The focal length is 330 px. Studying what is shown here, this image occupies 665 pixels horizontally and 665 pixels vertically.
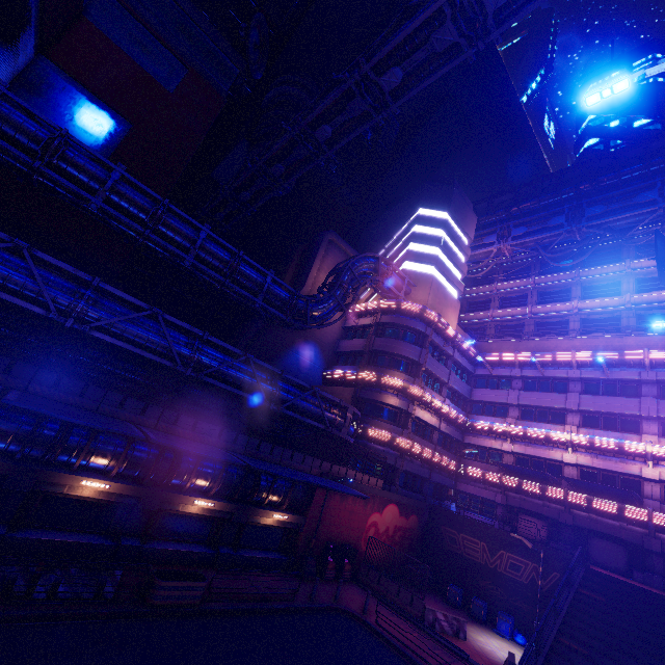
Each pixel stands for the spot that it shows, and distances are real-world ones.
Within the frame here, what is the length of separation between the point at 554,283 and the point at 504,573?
115 ft

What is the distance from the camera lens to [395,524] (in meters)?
26.9

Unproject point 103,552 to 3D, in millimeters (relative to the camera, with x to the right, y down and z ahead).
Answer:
(-9959, 9553, 14453)

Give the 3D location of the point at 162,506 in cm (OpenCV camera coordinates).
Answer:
(-821, 842, 1608)

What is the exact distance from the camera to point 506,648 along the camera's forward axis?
19.6 m

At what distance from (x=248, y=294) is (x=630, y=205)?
45.3m

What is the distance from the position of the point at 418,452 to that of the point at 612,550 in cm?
1498

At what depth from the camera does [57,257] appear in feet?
74.6

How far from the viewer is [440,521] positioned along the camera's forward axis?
2902 centimetres

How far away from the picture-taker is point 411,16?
14.9 meters

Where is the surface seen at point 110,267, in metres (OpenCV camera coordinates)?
(-16.92, -4.95, 25.36)

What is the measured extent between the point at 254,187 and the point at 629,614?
3558 centimetres

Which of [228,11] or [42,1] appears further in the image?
[228,11]

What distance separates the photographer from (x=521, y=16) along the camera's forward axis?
1237 cm

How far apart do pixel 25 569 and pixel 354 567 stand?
19.6 meters

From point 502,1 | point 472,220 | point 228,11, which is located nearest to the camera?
point 502,1

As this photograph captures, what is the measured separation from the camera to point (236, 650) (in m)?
11.8

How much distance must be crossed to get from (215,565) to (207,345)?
11.6 m

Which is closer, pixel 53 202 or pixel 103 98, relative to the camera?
pixel 53 202

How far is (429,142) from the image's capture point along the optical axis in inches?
2447

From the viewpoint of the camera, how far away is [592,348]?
31.6 m

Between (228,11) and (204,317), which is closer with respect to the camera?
(204,317)

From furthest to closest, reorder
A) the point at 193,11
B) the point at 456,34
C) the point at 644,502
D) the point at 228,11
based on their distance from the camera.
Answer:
the point at 228,11 → the point at 193,11 → the point at 644,502 → the point at 456,34
